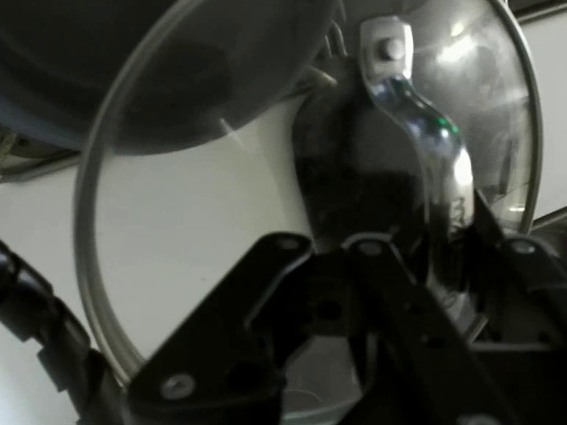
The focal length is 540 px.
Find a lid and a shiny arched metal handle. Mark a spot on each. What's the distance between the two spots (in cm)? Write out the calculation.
Lid: pixel (399, 125), depth ≈ 15.2 cm
Shiny arched metal handle: pixel (386, 53), depth ≈ 15.7 cm
Gap in the image plane ≈ 2.2 cm
Depth gap = 15.7 - 15.2 = 0.5 cm
Distance = √(gap in the image plane² + depth gap²) = √(2.2² + 0.5²) = 2.3 cm
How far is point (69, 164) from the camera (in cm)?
32.3
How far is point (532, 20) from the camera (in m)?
0.409
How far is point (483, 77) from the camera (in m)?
0.190
